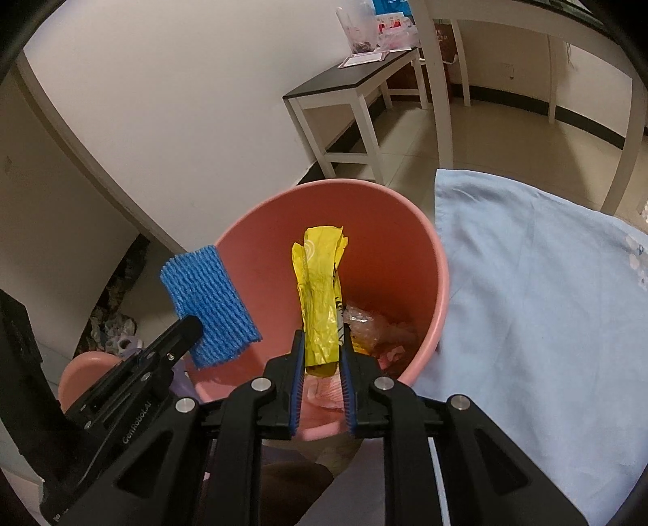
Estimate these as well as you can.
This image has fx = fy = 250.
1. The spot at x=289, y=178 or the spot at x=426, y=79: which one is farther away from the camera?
the spot at x=426, y=79
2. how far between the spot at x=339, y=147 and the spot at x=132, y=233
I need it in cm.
around 154.6 centimeters
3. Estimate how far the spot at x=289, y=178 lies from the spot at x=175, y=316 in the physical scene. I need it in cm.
around 79.0 centimeters
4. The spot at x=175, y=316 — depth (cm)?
around 98.8 centimeters
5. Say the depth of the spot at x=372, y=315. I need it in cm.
around 31.3 centimeters
